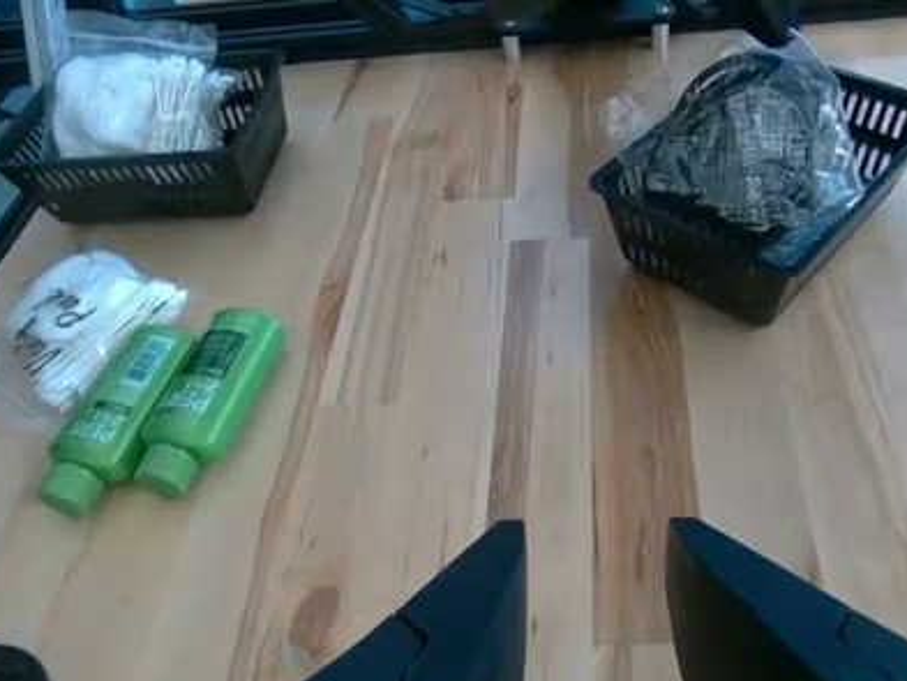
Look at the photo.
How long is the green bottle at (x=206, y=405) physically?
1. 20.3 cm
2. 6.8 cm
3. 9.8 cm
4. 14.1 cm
3
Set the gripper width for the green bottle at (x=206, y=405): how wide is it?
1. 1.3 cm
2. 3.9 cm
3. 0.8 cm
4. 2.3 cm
2
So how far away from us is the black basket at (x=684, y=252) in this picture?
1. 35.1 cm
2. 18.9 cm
1
